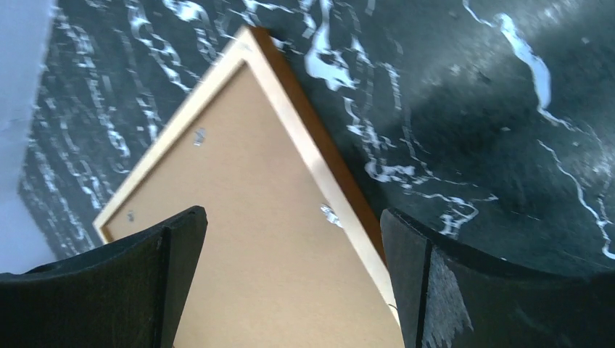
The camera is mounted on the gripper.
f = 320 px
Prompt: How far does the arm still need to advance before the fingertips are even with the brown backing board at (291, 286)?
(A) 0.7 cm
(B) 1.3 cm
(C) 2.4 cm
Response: C

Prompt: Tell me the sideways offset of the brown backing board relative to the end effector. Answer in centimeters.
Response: left by 0.7 cm

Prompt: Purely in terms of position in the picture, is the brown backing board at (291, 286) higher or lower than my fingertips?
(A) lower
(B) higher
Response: A

